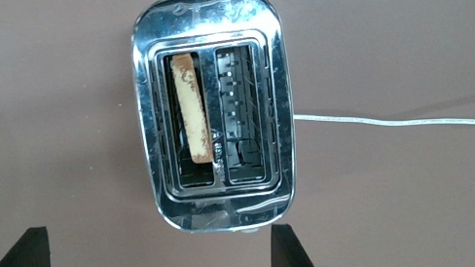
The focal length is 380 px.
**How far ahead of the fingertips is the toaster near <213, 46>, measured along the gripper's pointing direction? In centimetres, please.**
Approximately 21.1 centimetres.

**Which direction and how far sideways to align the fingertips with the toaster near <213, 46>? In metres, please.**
0.040 metres to the right.

